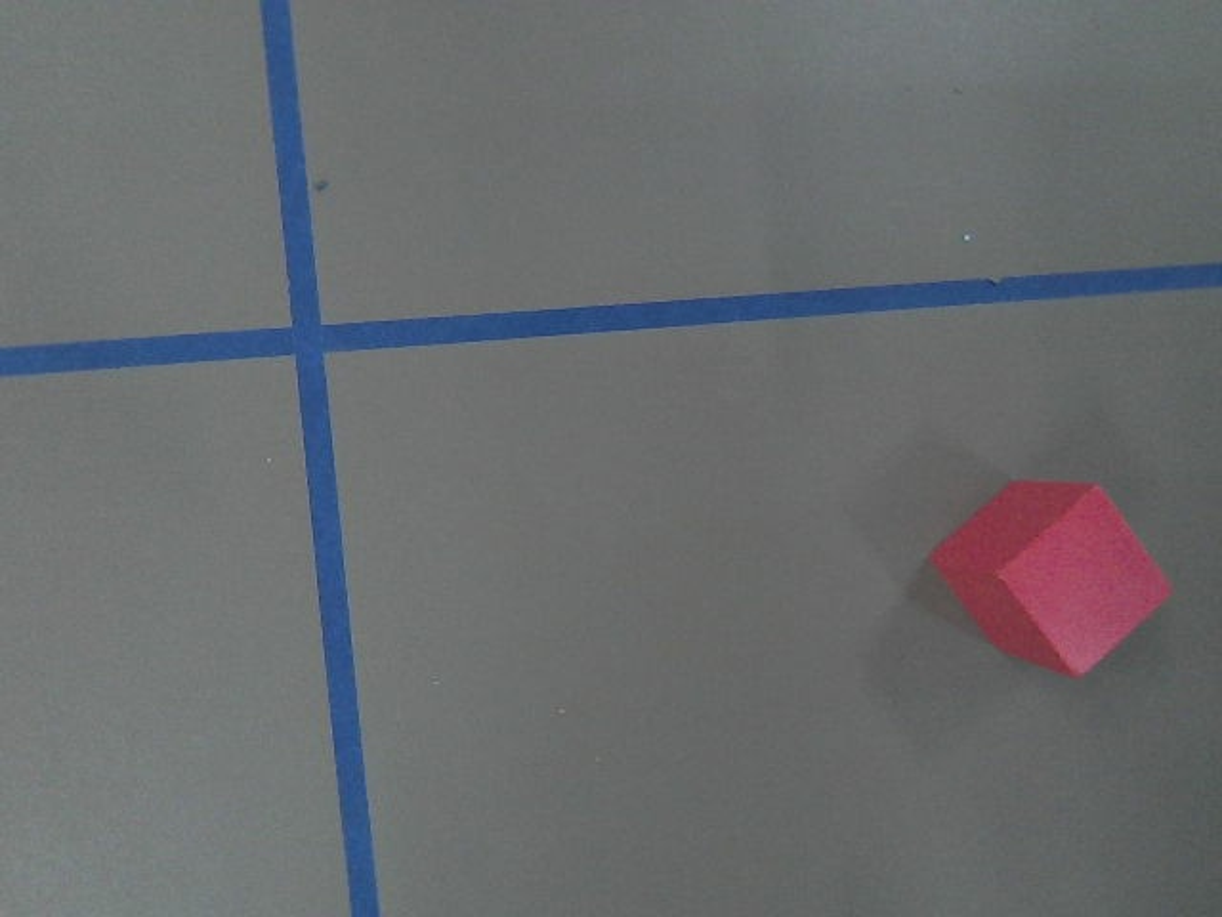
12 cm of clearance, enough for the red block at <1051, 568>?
yep

